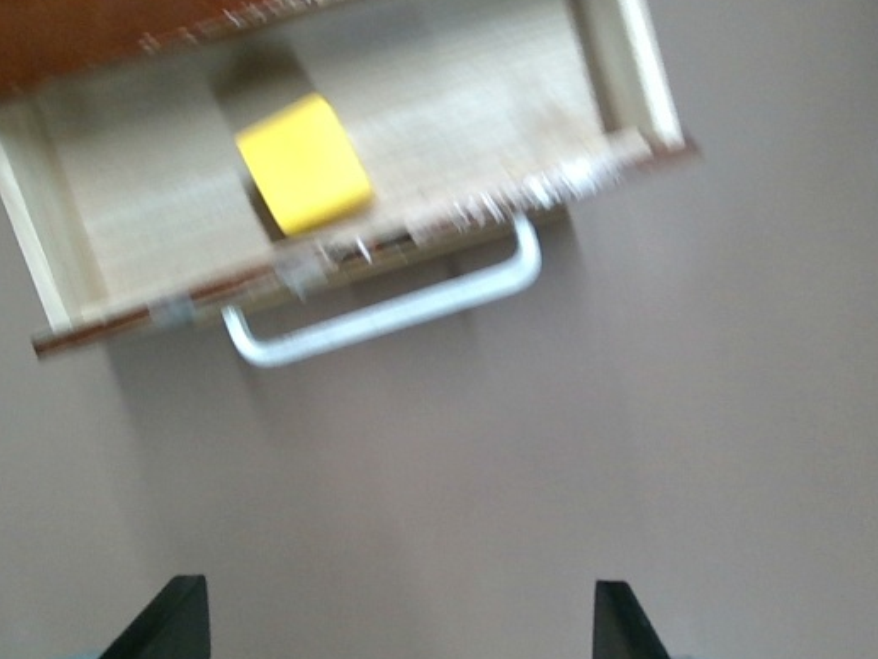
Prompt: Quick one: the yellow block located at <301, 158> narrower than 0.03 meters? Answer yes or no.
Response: no

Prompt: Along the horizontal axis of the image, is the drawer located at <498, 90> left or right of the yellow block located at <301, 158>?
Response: right

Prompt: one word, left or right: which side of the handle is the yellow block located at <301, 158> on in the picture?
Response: left

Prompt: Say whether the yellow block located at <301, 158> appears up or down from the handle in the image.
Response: up

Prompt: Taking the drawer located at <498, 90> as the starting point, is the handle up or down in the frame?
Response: down

